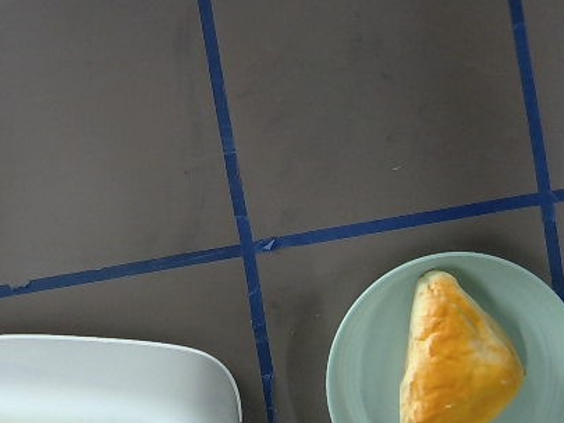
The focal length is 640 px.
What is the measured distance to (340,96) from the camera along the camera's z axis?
1.680 feet

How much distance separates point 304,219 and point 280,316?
0.080 meters

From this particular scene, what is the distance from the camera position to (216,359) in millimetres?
494

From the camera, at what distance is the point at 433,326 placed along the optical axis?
0.484 meters

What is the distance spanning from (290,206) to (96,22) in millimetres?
209

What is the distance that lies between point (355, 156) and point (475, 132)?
9.6 centimetres

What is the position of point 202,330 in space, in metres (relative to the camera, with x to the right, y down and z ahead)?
(-0.063, 0.095, 0.508)

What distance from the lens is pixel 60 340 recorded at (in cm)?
48.1

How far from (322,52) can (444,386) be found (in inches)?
10.55

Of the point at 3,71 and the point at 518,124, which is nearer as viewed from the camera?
the point at 3,71

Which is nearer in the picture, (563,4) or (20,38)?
(20,38)

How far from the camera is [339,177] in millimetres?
514

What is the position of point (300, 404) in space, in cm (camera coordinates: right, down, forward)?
(1.4, 15.4, 51.6)

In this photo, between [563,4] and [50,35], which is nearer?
[50,35]

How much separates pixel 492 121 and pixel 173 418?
337mm

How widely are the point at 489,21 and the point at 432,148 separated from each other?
0.108 m

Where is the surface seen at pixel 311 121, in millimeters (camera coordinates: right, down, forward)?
(23, -71, 511)

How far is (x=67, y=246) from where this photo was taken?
19.57 inches

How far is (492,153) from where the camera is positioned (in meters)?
0.524

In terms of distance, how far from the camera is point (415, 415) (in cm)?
48.6

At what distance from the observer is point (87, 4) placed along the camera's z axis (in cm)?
49.3
